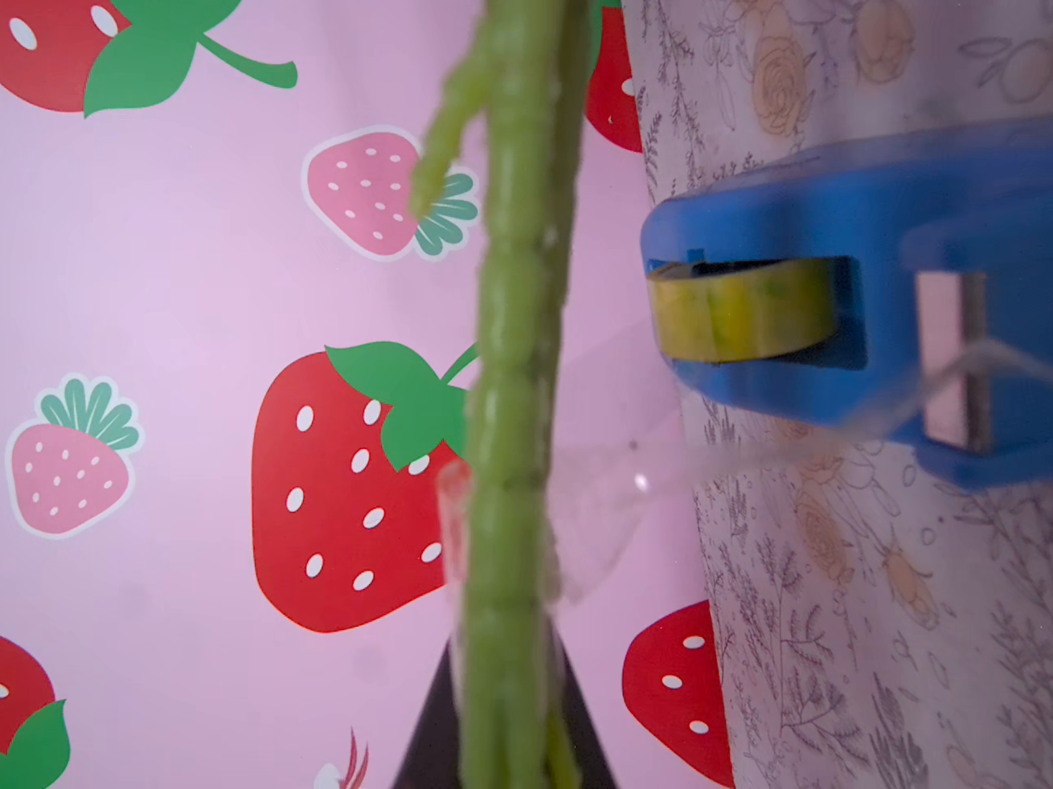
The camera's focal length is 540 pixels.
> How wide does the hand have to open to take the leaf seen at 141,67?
5.2 cm
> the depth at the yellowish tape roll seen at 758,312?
11.8 cm
